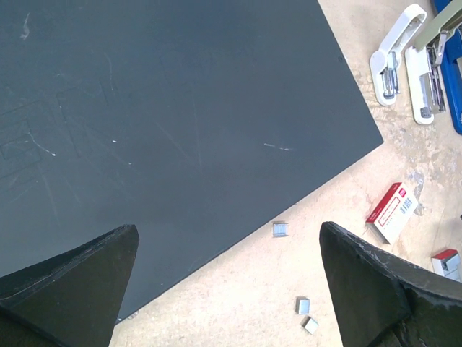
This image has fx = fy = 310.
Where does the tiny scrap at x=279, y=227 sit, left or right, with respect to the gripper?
right
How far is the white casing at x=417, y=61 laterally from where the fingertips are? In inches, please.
right: 9.2 inches
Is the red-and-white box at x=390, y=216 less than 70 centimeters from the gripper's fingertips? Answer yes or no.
yes
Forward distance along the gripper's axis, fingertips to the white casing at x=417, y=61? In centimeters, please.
30.0 centimeters
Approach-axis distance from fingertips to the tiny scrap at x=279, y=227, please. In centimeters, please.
9.9 centimeters
